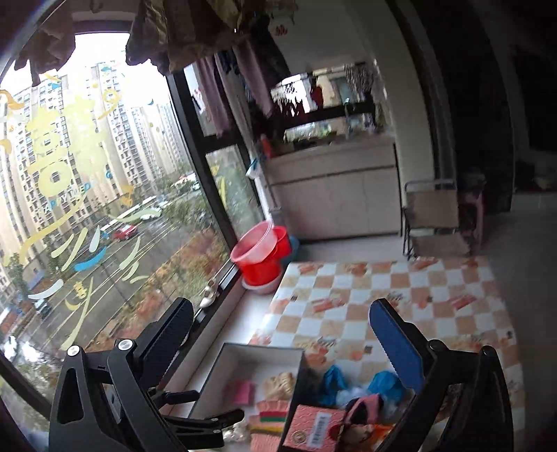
Estimate the distance from the camera to the spot at pixel <157, 217>. Answer in a sentence. From the lens, the spot at pixel <157, 217> is about 43.1 inches away.
What is the distance between the camera and the spot at pixel <428, 102>? Answer in a sentence. The camera is separated from the spot at pixel <428, 102> by 38.2 inches.
For the spot at pixel <339, 338> and the spot at pixel <330, 71>, which is farther from the camera? Answer in a sentence. In terms of distance to the camera, between the spot at pixel <339, 338> and the spot at pixel <330, 71> the larger belongs to the spot at pixel <330, 71>.
Is the spot at pixel <125, 197> further back in the scene than the spot at pixel <218, 231>? (Y/N) N.
What's the distance from my viewpoint to the spot at pixel <127, 224>? Answer in a sentence. From the viewpoint of this photo, the spot at pixel <127, 224> is 35.4 inches away.
